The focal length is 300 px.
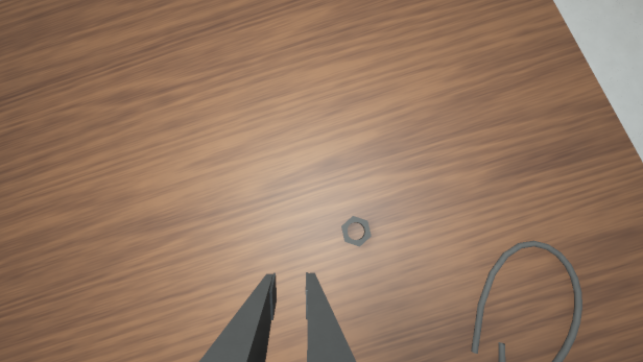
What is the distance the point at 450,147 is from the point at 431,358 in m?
0.249

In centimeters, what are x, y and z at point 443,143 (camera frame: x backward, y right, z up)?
(-38.1, 15.4, 4.8)

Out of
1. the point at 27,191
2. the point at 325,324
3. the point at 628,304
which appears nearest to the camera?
the point at 325,324

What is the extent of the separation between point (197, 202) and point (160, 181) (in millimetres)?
62

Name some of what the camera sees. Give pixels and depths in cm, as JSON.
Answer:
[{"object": "nut", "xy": [365, 228], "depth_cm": 35.2}]

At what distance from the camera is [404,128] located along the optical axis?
387 mm

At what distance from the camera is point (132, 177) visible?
400 millimetres

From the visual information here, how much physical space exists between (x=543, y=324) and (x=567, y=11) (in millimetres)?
1598

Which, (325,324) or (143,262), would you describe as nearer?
(325,324)

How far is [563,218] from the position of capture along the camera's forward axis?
0.356 meters

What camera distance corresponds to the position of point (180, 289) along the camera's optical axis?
37.0 cm

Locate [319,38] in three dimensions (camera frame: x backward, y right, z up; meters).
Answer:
(-0.417, -0.003, 0.201)

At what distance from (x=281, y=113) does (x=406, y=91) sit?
0.556ft

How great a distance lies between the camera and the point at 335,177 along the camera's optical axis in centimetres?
38.2

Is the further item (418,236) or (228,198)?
(228,198)

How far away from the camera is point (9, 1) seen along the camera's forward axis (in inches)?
18.26

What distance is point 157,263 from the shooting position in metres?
0.378

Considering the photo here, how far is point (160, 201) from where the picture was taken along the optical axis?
1.284 ft
